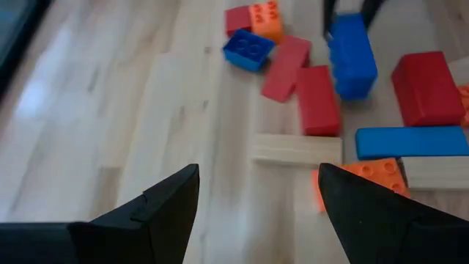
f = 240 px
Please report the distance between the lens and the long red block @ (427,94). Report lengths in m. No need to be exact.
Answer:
0.18 metres
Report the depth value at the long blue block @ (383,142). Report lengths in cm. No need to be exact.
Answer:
19 centimetres
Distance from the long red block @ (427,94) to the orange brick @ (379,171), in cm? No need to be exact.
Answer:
7 centimetres
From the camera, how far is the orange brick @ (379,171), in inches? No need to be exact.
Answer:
7 inches
